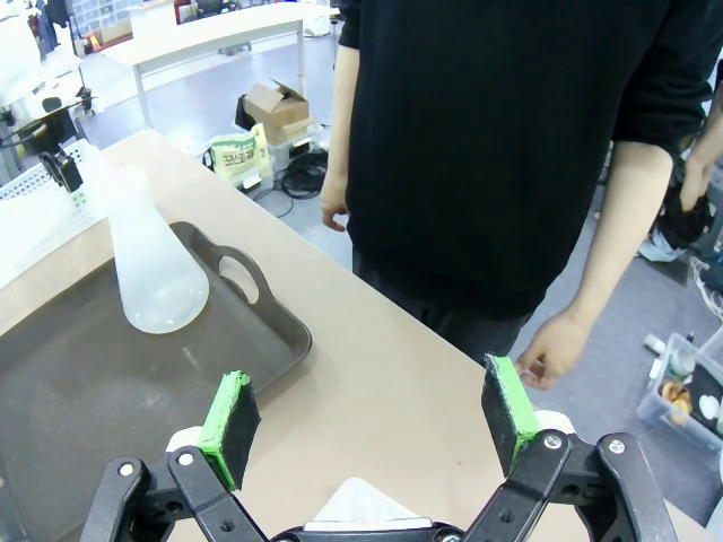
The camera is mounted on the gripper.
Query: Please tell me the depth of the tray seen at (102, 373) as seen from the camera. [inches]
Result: About 14.7 inches from the camera.
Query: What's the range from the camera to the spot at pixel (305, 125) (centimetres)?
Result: About 212.2 centimetres from the camera.
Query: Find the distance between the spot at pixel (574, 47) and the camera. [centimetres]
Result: That's 28.8 centimetres.
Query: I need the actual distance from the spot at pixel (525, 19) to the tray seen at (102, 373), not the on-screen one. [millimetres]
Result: Straight line: 546 millimetres.
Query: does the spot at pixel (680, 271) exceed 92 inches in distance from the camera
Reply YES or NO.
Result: NO
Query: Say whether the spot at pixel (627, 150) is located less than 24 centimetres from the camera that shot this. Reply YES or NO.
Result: NO
